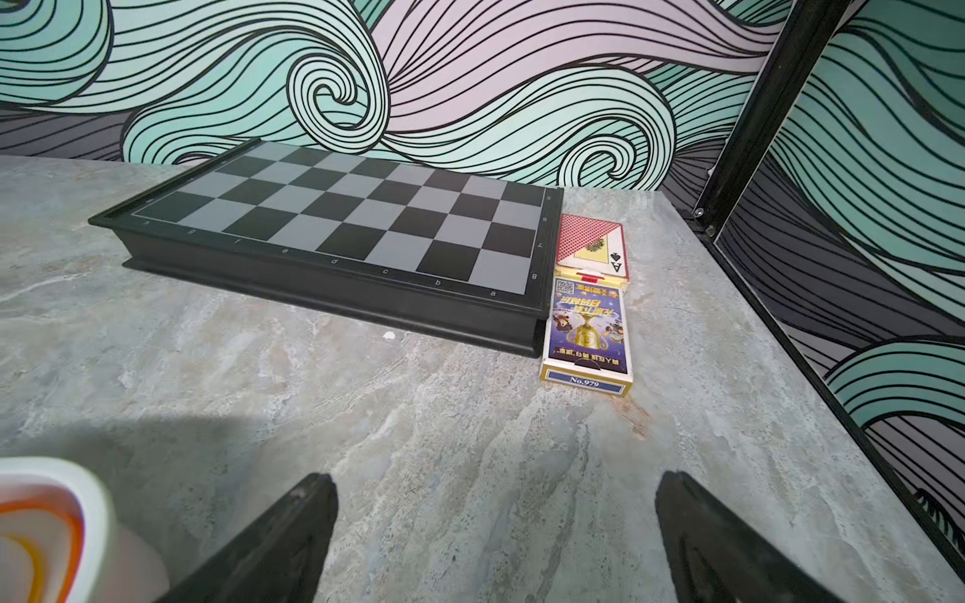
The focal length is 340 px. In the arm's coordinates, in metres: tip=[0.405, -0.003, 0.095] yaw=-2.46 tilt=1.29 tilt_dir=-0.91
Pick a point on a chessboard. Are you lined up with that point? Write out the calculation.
Chessboard: pixel (420, 247)
Going straight down, the gripper lands at: (480, 571)
Error right in the picture ≈ -0.053 m
Error up in the picture ≈ 0.185 m
Picture right, in the arm's axes = (cos(yaw), sin(yaw)) = (cos(-2.46), sin(-2.46)) = (-0.777, -0.630)
Picture up, in the arm's axes = (-sin(yaw), cos(yaw)) = (0.630, -0.777)
Move = error right × picture right + error up × picture up = -0.053 × (-0.777, -0.630) + 0.185 × (0.630, -0.777) = (0.158, -0.110) m
Goal = tip + move = (0.405, -0.003) + (0.158, -0.110) = (0.563, -0.113) m
Distance to move = √(0.158² + (-0.110)²) = 0.193 m
Lined up (within 0.02 m)? 0.193 ≥ 0.02, so no
